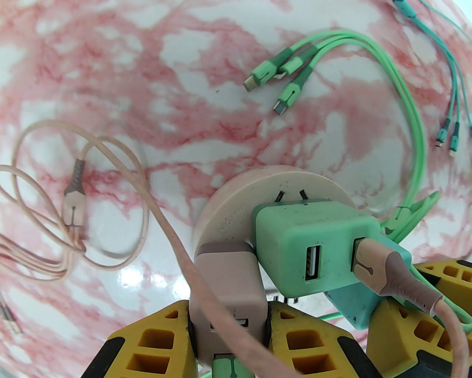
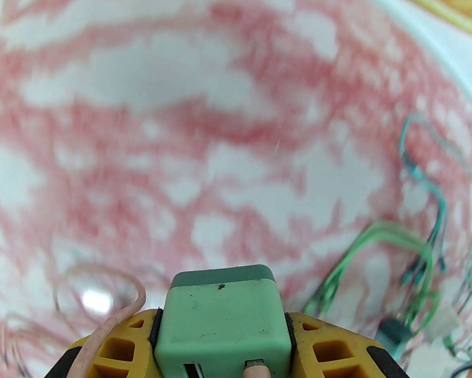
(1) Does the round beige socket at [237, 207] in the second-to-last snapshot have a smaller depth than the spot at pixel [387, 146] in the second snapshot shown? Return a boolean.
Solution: true
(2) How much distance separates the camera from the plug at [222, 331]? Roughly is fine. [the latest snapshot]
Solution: 7 centimetres
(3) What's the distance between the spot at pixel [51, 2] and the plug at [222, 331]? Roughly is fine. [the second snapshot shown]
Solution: 25 centimetres
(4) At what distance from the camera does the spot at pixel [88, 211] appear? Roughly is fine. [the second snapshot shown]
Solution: 17 centimetres
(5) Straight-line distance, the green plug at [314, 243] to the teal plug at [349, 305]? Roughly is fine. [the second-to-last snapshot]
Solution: 5 centimetres
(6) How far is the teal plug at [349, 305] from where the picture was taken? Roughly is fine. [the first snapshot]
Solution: 10 centimetres
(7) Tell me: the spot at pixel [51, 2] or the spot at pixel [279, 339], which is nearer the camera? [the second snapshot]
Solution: the spot at pixel [279, 339]
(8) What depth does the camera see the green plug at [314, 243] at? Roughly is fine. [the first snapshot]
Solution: 8 centimetres
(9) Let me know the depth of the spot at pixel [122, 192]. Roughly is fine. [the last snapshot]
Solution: 18 centimetres
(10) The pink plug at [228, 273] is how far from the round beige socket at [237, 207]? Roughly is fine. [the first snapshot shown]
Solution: 4 centimetres
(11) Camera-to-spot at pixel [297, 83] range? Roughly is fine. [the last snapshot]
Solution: 19 centimetres
